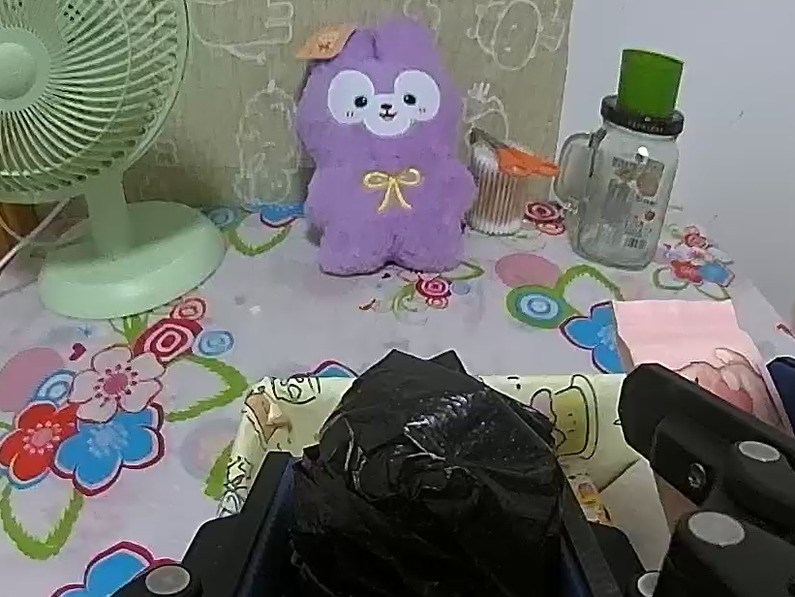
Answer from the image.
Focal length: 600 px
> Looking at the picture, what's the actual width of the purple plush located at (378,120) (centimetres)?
About 12.1 centimetres
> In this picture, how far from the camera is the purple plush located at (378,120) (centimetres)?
About 45.5 centimetres
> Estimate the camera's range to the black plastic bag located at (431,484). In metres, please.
About 0.082 metres
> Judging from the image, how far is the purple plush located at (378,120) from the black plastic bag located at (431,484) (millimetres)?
About 414 millimetres
